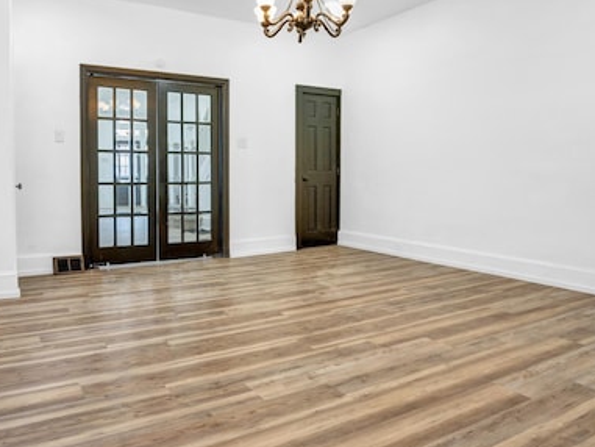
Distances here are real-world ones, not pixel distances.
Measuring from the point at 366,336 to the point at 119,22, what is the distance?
4163 mm

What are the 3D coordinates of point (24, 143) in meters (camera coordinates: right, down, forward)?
(-2.84, -0.83, 4.11)

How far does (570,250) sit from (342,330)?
2624mm

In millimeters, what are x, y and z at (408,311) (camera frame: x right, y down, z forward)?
(818, 667, 3641)

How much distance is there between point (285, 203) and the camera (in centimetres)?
611

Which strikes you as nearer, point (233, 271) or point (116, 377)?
point (116, 377)

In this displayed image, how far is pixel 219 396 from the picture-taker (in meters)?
2.15

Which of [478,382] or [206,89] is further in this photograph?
[206,89]

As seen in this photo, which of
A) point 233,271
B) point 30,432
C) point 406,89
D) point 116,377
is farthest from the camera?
point 406,89

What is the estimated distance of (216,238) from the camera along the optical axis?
5.59 meters

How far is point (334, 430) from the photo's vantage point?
1.95 meters

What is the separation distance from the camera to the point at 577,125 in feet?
14.4

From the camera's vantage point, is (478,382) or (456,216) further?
(456,216)

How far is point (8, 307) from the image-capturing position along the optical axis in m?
3.22

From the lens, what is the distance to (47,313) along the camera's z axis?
3139 millimetres

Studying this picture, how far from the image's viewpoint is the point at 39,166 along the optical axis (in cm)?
422

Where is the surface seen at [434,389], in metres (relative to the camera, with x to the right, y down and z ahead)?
(0.65, 0.81, 2.39)

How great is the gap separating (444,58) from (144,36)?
3.51 meters

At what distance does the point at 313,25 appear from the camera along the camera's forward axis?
3462 mm

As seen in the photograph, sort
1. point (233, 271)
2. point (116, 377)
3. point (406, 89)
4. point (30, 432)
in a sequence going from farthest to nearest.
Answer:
point (406, 89) → point (233, 271) → point (116, 377) → point (30, 432)

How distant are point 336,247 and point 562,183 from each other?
2.84 meters

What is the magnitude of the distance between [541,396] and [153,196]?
4028 millimetres

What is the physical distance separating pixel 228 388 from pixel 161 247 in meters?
3.21
